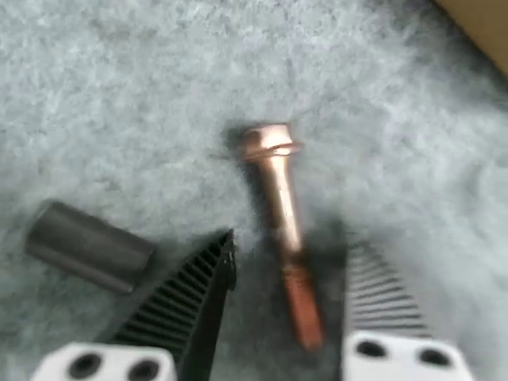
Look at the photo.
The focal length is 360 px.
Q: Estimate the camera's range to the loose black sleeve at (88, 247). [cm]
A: I'd say 10.6 centimeters.
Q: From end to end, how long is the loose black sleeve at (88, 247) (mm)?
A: Around 35 millimeters, longest side.
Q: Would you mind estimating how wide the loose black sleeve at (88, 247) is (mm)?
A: 18 millimeters wide.
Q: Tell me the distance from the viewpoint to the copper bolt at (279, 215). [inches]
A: The camera is 4.5 inches from the copper bolt at (279, 215).
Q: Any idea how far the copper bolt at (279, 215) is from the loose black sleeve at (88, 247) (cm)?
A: roughly 5.8 centimeters
